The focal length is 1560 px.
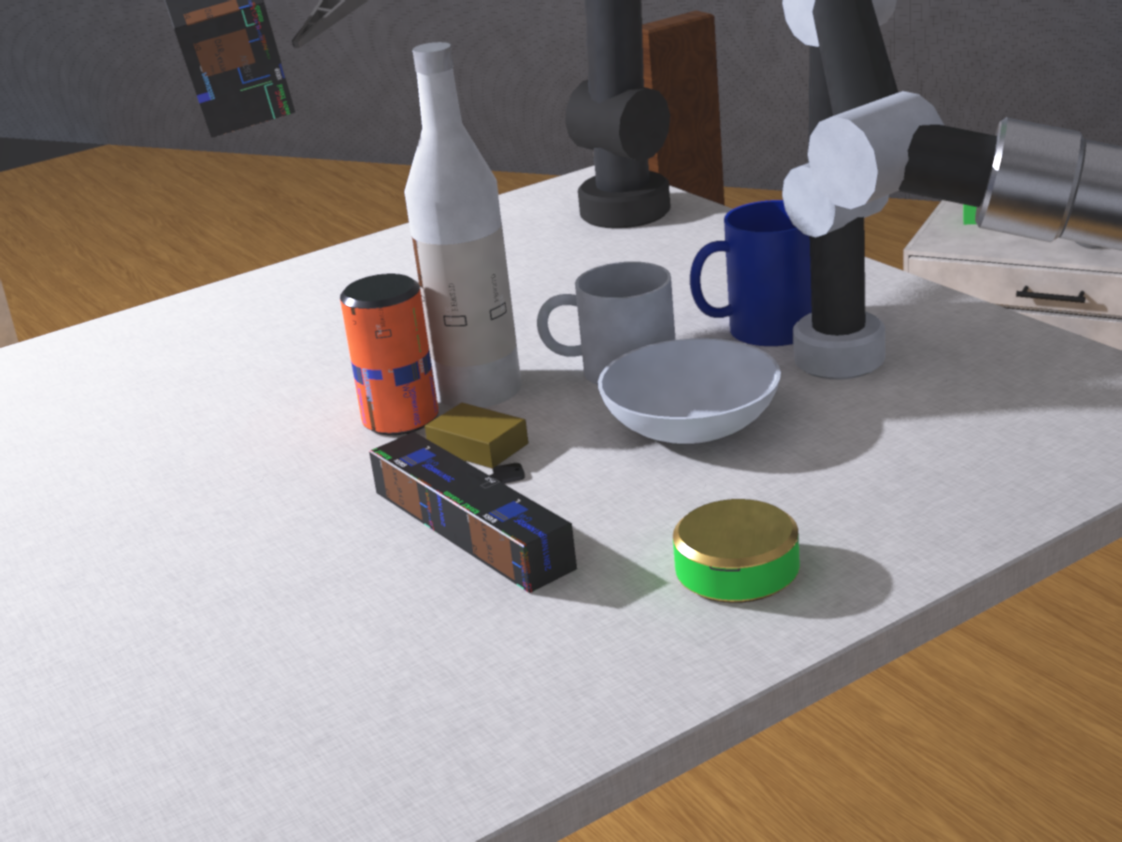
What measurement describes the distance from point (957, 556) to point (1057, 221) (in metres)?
0.24

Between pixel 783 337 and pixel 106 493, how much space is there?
59.1 centimetres

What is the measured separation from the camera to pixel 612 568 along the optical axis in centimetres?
109.2

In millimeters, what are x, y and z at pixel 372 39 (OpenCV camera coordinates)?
(-578, -1168, 4794)

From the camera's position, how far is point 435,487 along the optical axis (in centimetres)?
113.9

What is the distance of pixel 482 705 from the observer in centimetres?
96.9

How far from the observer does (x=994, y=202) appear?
37.56 inches

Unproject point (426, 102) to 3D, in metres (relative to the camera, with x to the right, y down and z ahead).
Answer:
(-0.106, -0.252, 1.240)

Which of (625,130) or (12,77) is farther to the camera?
(12,77)

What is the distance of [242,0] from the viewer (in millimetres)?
1278

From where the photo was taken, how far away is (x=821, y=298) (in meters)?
1.30

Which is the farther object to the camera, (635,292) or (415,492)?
(635,292)

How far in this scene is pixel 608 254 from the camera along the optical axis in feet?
5.32

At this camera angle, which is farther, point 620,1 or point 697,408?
point 620,1

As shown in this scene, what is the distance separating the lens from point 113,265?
4396 millimetres

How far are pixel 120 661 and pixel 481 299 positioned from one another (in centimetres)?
42.6

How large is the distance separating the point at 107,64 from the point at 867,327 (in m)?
4.55

